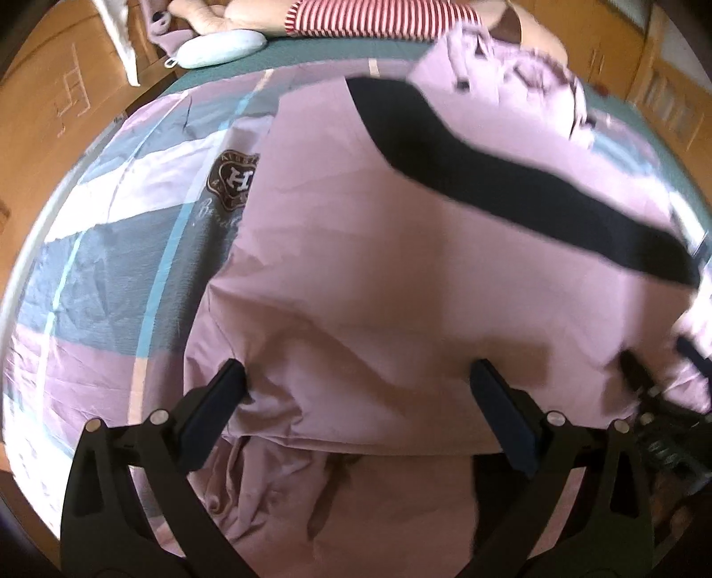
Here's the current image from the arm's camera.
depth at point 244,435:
10.4 cm
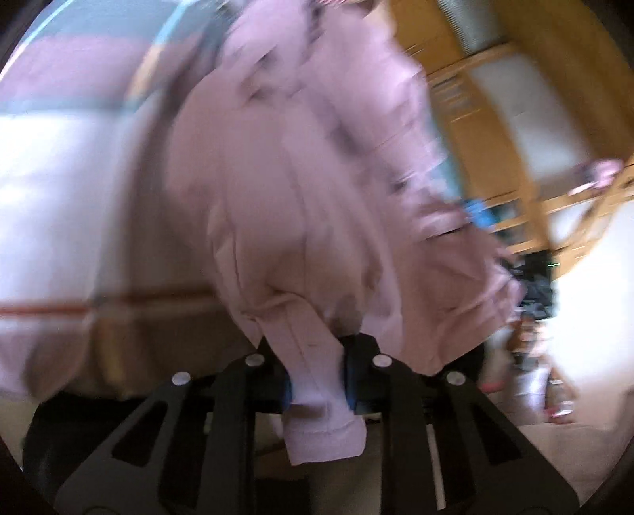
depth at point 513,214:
105.5 cm
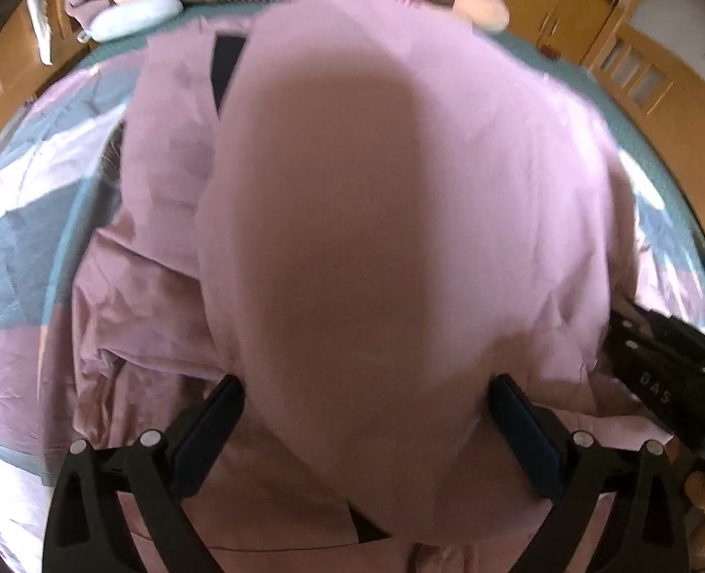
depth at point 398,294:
10.5 cm
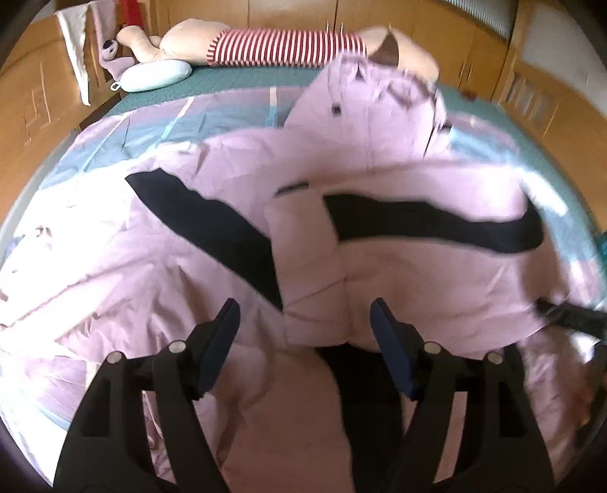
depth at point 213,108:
43.3 cm
